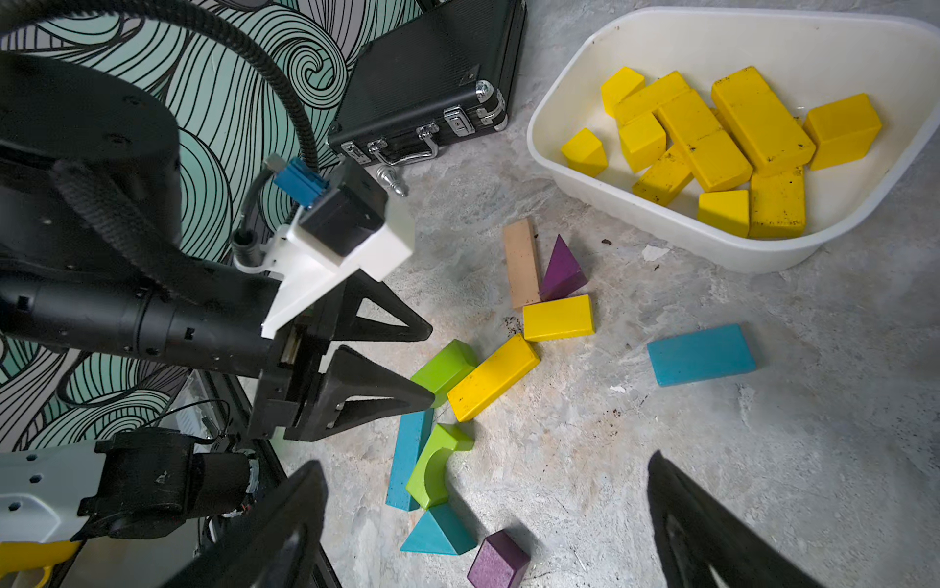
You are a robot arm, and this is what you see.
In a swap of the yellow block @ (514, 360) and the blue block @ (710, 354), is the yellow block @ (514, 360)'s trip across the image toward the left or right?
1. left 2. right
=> 2
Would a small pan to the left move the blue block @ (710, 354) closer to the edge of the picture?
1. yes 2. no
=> 1
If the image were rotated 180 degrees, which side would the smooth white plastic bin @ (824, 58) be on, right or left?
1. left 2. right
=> 1
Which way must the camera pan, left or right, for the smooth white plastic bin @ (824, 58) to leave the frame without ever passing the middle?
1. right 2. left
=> 2
